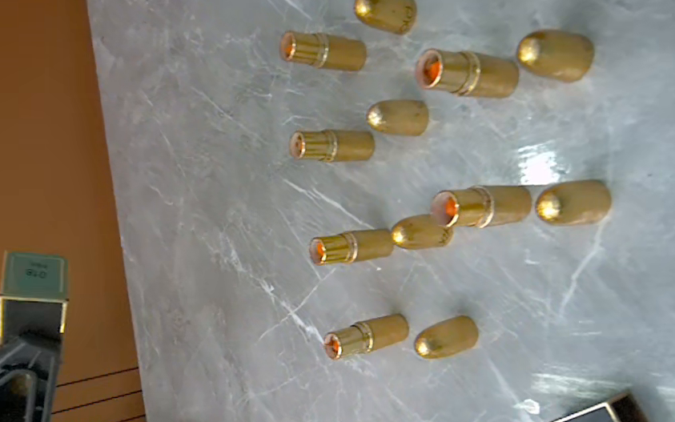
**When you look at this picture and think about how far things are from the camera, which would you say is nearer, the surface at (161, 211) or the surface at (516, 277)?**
the surface at (516, 277)

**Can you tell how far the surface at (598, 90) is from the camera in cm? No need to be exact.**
27 centimetres

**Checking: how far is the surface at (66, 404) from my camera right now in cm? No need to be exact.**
73 centimetres

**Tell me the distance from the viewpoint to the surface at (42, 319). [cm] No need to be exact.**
18 centimetres

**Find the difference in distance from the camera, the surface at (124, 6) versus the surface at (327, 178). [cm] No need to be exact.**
28 centimetres

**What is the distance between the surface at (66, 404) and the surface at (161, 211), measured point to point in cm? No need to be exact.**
33 centimetres

